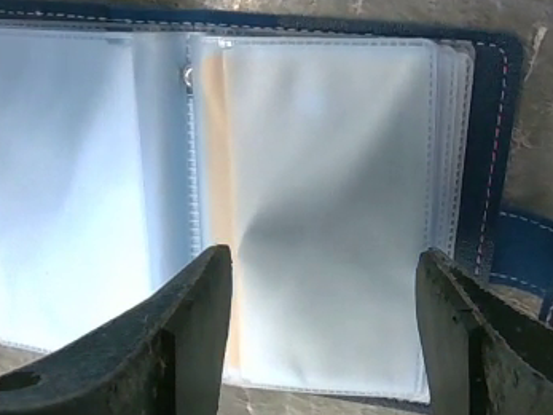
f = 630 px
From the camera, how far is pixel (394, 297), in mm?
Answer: 160 millimeters
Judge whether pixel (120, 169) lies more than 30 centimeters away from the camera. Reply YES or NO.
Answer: NO
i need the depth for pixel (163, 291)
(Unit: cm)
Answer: 11.8 centimeters
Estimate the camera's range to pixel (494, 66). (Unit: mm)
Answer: 140 millimeters
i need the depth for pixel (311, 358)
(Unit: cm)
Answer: 17.2 centimeters
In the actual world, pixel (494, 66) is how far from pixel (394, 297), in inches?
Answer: 2.5 inches
